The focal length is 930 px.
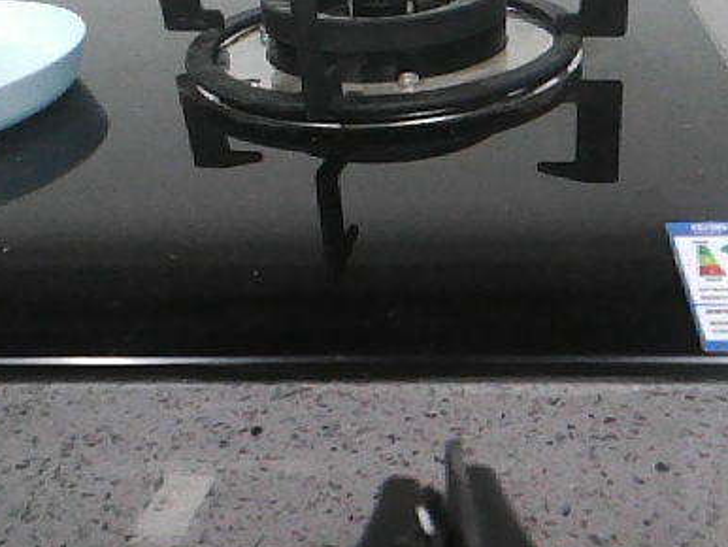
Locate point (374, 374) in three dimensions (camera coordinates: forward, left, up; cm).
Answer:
(23.1, -0.3, -2.5)

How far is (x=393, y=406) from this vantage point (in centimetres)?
22.2

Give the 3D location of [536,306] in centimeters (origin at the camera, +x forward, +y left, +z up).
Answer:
(24.4, -4.6, -0.9)

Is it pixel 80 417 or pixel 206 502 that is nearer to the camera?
pixel 206 502

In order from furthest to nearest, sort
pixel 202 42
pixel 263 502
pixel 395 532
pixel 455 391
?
pixel 202 42 > pixel 455 391 > pixel 263 502 > pixel 395 532

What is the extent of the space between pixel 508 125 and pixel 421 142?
36 millimetres

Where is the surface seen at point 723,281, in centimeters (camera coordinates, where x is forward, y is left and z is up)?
(24.6, -9.7, -0.2)

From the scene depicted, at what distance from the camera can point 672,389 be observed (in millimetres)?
217

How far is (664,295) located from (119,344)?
0.144 metres

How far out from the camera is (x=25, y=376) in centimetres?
24.5

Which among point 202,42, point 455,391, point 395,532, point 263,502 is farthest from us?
point 202,42

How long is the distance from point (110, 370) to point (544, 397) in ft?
0.358

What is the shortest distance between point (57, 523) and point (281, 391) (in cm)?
5.9

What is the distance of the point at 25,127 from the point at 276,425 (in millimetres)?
230

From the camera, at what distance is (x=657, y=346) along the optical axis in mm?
224

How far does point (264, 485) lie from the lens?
0.667ft

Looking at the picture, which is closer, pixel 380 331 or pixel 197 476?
pixel 197 476

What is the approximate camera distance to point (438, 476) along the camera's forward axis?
0.200m

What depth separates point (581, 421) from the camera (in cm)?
21.1

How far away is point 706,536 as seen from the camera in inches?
7.04

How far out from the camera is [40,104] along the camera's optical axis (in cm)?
38.9

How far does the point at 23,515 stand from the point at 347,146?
0.621 ft

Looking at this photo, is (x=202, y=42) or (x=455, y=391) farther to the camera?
(x=202, y=42)
